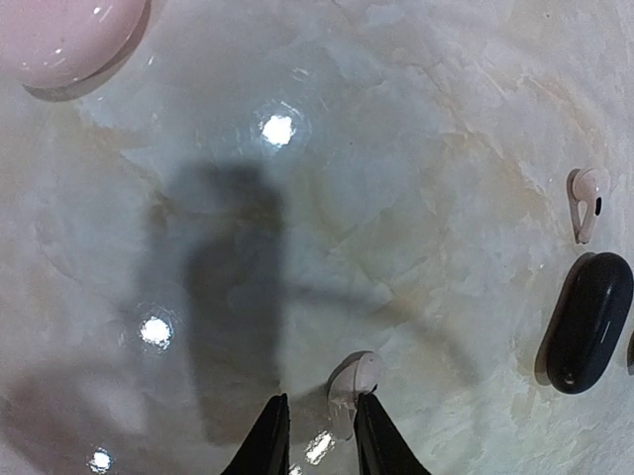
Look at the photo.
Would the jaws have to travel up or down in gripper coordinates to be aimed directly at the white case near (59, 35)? Up.
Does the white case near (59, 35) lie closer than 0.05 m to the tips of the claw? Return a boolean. False
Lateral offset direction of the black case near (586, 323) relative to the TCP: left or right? Right.
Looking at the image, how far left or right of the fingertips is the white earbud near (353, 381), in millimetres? Right by 10 mm.
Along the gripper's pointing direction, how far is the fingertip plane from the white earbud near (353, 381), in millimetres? 11 mm.
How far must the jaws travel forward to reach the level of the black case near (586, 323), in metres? 0.018 m.
